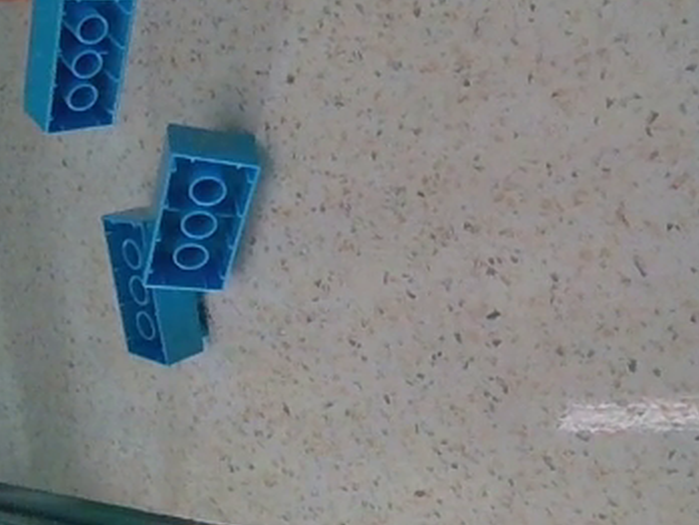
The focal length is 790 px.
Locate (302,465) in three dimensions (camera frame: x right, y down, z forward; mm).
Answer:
(-19, 87, 341)

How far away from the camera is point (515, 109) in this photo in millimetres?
221

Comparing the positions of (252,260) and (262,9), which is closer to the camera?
(262,9)

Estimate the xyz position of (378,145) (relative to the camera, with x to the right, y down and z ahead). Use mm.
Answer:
(10, -38, 262)

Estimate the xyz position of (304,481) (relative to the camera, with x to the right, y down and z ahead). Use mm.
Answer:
(-19, 94, 343)

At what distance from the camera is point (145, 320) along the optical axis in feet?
1.169

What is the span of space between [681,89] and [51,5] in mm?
244

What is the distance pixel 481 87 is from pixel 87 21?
187 millimetres

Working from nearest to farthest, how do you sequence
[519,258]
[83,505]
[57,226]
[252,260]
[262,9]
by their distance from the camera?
[519,258] < [262,9] < [252,260] < [57,226] < [83,505]

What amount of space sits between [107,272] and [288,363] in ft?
0.432

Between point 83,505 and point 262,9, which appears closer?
point 262,9

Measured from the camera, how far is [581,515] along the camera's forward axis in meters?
0.242

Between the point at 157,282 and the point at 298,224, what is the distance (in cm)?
6.2

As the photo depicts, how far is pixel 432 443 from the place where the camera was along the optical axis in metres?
0.281

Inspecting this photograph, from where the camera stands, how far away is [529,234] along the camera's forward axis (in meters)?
0.229

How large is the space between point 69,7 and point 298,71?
10.9cm

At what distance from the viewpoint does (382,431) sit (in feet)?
0.981

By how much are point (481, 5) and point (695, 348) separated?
0.113 meters

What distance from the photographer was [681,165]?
0.624 feet

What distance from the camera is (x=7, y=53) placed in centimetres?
42.5

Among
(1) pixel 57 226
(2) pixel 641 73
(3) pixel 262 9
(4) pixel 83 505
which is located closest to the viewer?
(2) pixel 641 73

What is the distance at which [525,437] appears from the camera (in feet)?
0.820

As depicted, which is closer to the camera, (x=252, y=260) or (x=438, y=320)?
(x=438, y=320)
